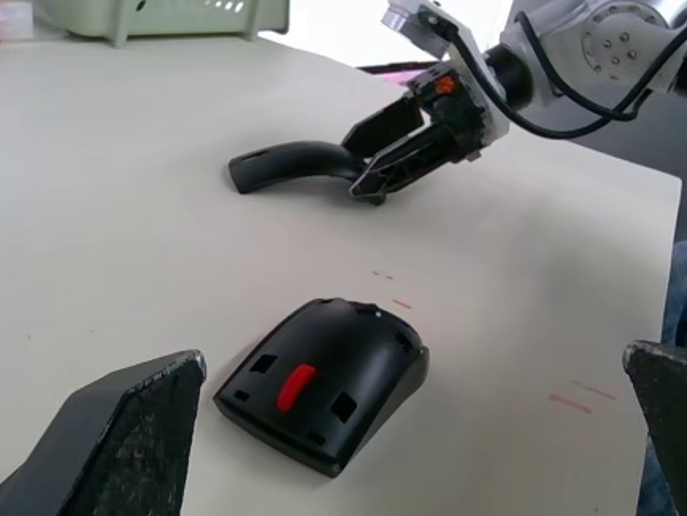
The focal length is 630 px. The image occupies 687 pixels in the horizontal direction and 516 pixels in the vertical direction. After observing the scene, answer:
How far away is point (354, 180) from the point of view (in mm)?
446

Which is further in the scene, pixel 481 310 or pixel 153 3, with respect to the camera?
pixel 153 3

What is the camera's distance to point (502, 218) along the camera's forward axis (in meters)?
0.468

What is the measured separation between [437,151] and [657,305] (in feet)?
0.569

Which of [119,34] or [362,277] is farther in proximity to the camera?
[119,34]

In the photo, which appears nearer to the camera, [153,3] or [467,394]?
[467,394]

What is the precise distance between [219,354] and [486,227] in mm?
243

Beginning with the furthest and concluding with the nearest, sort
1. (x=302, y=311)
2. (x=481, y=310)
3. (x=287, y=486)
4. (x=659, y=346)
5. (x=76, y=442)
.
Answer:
(x=481, y=310) > (x=302, y=311) > (x=287, y=486) > (x=659, y=346) > (x=76, y=442)

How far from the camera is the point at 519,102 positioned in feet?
1.428

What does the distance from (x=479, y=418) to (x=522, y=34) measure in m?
0.280

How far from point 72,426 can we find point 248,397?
16.4 centimetres

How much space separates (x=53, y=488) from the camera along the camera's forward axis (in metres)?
0.061

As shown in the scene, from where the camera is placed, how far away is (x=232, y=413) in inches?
9.03

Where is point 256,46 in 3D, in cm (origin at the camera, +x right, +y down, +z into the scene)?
(-10.9, -26.6, 81.9)

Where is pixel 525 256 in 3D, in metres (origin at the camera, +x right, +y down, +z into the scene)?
(0.123, 0.000, 0.418)

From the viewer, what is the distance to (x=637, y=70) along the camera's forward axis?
39.6 centimetres

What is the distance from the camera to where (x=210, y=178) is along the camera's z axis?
17.03 inches

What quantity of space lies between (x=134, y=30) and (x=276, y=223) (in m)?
0.416

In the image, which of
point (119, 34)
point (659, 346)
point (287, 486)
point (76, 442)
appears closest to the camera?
point (76, 442)

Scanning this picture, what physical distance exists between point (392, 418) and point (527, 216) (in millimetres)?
275

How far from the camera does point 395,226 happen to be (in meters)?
0.421

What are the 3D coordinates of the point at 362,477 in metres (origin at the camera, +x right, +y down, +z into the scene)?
(0.007, 0.080, 0.224)

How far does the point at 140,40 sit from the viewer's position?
728 mm
